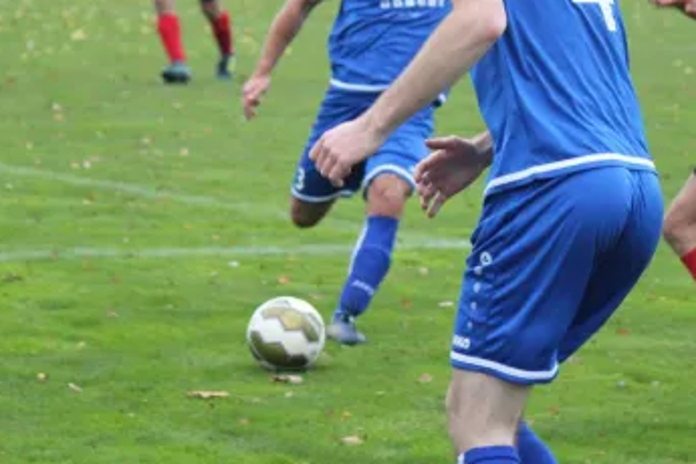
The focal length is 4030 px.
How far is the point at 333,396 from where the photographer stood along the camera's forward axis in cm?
1385

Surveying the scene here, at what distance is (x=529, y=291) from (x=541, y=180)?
9.4 inches

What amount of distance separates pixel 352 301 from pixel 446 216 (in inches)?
255

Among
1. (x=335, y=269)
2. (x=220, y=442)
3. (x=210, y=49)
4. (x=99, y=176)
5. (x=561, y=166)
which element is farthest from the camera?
(x=210, y=49)

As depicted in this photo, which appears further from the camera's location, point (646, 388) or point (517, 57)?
point (646, 388)

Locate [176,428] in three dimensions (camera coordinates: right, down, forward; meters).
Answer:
(-0.55, 0.63, 12.83)

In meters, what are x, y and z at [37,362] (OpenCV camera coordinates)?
(-1.12, 0.47, 14.50)

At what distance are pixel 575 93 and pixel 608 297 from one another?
0.60m

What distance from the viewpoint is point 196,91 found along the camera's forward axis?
3298 centimetres

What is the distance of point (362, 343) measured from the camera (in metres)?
15.6

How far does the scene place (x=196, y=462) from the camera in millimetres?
12016

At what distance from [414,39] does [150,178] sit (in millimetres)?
7344

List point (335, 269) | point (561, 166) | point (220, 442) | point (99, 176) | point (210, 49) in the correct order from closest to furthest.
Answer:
point (561, 166) → point (220, 442) → point (335, 269) → point (99, 176) → point (210, 49)

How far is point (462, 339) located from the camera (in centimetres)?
872

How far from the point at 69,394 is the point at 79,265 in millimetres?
4641

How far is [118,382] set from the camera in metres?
14.0

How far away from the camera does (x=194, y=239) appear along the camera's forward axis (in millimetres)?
19823

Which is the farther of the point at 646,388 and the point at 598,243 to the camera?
the point at 646,388

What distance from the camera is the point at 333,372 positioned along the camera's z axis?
14632mm

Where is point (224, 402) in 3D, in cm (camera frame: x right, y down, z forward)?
(-41, 57, 1357)

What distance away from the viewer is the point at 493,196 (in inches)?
342

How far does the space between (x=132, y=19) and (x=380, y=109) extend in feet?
132
